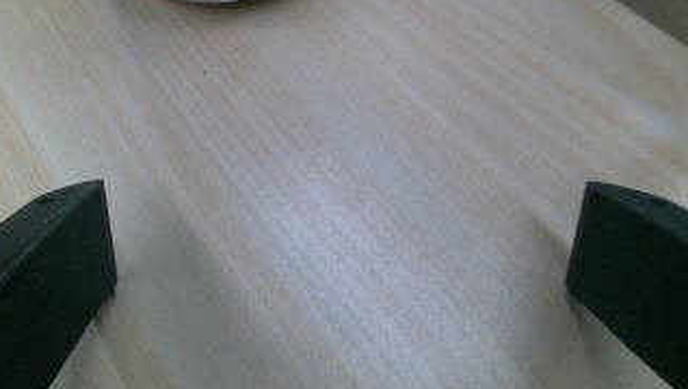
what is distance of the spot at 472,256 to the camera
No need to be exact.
14 centimeters

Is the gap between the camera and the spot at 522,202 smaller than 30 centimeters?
yes

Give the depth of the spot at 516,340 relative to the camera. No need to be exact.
13 centimeters

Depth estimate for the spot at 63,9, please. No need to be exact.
16 centimeters

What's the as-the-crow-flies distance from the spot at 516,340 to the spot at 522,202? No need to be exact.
4 centimeters

